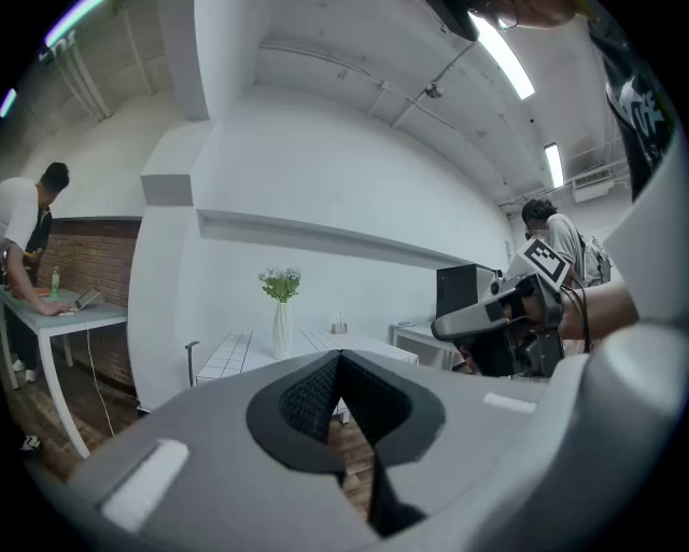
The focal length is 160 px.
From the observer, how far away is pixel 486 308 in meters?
0.131

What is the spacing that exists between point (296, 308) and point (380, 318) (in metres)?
0.717

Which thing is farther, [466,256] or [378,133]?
[466,256]

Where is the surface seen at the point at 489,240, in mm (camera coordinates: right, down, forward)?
(2452, -554, 2152)

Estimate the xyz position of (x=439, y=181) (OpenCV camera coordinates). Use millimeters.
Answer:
(1265, -1208, 1771)

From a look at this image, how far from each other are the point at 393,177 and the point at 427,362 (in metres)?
1.984

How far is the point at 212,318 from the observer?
0.897 m

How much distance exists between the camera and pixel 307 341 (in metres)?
0.796

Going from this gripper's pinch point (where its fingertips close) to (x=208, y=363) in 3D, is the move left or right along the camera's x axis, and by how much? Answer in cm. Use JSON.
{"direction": "left", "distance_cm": 42.6}

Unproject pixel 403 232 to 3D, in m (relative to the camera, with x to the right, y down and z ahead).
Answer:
(0.535, -0.371, 1.371)

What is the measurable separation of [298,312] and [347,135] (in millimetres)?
1674

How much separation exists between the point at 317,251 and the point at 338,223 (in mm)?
267

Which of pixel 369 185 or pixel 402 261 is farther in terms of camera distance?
pixel 402 261

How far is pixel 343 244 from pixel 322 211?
32.3cm

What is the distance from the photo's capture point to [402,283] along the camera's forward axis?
1.494 m

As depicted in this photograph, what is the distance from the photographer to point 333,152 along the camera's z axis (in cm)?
121.1

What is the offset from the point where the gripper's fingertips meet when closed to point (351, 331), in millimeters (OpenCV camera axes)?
(51, 347, 982)

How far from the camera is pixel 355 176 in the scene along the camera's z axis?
1.265 meters

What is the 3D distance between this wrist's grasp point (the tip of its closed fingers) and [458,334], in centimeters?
11.0

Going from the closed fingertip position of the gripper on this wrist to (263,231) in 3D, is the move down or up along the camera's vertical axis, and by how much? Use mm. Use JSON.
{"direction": "up", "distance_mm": 363}

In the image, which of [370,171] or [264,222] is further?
[370,171]

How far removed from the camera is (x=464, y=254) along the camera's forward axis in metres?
1.749

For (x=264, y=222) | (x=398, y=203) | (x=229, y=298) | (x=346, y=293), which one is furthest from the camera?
(x=398, y=203)

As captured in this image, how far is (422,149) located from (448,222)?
3.612 ft

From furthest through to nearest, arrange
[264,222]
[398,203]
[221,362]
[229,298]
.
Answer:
[398,203] → [264,222] → [229,298] → [221,362]

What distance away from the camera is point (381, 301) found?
1.388 meters

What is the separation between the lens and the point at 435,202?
5.422 feet
